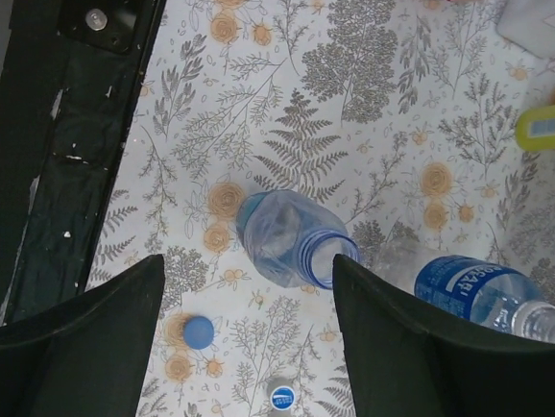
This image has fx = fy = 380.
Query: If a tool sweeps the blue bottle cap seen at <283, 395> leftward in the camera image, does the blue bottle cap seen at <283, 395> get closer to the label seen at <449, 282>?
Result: no
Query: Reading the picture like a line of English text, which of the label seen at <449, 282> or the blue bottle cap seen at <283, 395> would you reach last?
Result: the label
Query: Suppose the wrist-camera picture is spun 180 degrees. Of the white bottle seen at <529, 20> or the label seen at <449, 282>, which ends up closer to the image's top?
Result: the label
